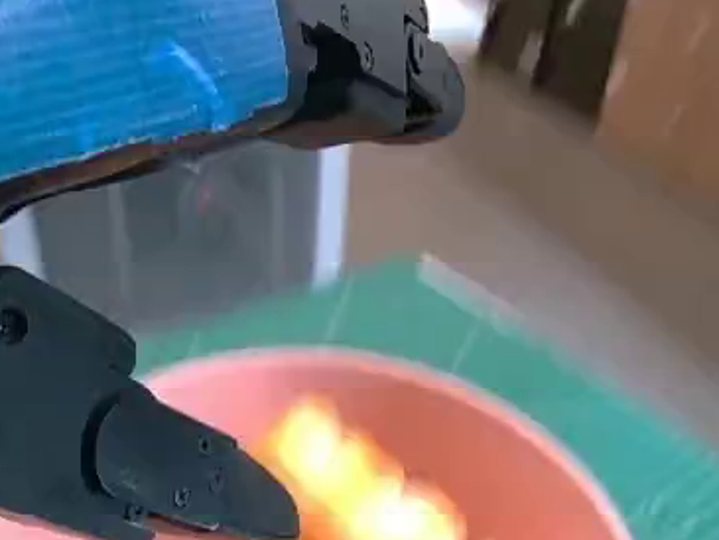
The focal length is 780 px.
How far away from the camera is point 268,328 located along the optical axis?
19.81 inches

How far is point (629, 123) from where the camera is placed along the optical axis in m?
2.972

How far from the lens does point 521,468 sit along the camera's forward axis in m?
0.279

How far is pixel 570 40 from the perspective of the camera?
320.4 cm

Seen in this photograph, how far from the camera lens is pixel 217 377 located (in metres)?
0.304

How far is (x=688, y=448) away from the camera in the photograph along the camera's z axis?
1.420ft

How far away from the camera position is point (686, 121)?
2.743 metres

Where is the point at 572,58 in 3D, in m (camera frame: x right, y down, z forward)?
(0.845, -0.840, 3.218)

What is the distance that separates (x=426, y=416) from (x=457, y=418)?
0.043 ft

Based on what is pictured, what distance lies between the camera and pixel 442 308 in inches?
21.51

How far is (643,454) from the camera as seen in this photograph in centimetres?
42.6

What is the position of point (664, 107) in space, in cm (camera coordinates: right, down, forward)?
(106.1, -56.2, 281.3)

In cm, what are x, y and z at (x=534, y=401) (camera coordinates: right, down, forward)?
(10.3, 7.8, 46.0)
